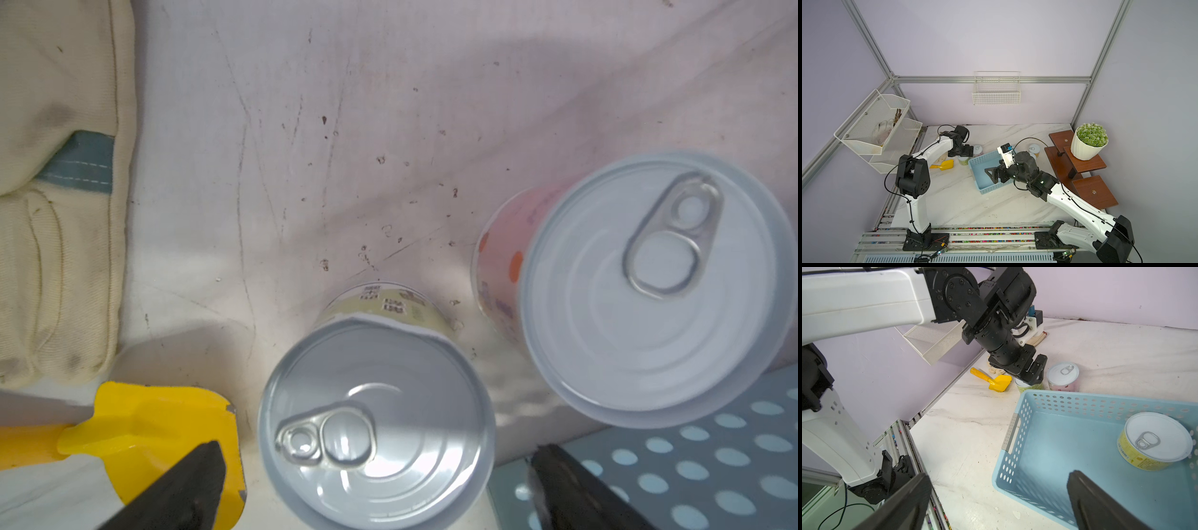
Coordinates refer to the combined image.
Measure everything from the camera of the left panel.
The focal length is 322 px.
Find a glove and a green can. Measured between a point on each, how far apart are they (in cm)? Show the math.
Glove: pixel (30, 198), depth ≈ 14.5 cm
Green can: pixel (378, 429), depth ≈ 10.2 cm
Difference in the image plane ≈ 17.6 cm
Depth difference = 14.5 - 10.2 = 4.3 cm
Total distance = √(difference in the image plane² + depth difference²) = √(17.6² + 4.3²) = 18.1 cm
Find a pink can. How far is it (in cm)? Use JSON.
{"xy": [654, 291], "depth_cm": 9.2}
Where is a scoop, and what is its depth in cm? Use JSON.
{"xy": [154, 434], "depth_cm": 16.6}
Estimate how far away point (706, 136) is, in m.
0.140
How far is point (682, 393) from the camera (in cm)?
9.6
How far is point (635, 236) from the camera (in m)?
0.091
